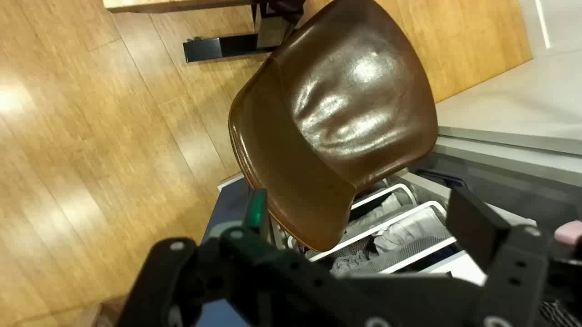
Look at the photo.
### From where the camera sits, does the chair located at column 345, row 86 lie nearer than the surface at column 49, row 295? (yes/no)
Yes

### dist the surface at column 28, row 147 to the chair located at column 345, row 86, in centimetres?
My estimate is 123.7 cm.

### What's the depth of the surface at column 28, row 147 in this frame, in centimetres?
Roughly 129.8 cm.

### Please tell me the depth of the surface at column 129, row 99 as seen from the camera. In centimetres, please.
Looks like 131.4 cm.

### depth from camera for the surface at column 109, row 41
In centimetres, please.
Its depth is about 126.7 cm.

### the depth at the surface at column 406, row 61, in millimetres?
It's about 967 mm away.

